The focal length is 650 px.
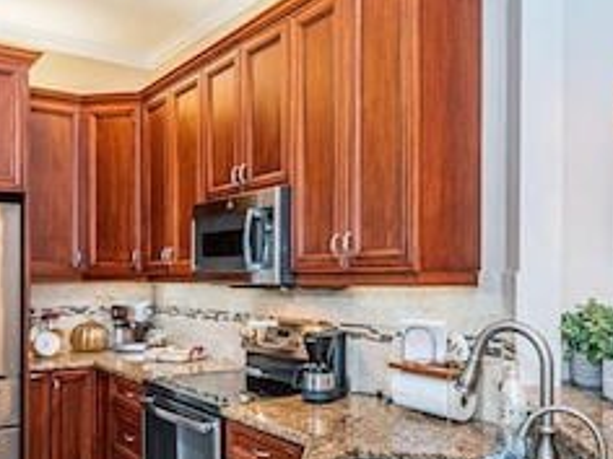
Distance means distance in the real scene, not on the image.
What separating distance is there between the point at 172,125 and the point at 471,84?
1.90m

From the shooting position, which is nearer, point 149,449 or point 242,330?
point 149,449

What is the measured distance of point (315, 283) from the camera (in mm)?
2762

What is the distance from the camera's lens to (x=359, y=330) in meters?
2.98

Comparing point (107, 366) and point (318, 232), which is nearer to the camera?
point (318, 232)

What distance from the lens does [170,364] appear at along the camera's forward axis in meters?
3.80

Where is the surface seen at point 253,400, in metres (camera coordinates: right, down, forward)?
(-0.23, 0.74, 2.68)

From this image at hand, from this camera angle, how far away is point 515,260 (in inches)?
92.7

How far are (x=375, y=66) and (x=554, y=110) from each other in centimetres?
64

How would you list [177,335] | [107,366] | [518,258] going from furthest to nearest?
[177,335]
[107,366]
[518,258]

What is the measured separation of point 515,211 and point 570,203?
40 cm

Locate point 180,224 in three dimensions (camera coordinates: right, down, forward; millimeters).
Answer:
(-741, -7, 3726)

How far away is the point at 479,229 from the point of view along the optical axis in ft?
8.16

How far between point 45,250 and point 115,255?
44cm

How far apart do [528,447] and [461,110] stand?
126 cm

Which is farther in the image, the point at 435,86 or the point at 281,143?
the point at 281,143

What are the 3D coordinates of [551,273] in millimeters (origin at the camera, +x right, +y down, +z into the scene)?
(827, 169, 2274)

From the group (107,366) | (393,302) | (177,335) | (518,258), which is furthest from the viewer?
(177,335)

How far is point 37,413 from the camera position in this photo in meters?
3.60

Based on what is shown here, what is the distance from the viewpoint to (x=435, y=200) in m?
2.34

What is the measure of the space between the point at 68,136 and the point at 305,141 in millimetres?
2109

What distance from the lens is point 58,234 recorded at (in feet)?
13.4

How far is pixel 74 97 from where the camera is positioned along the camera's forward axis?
4216mm
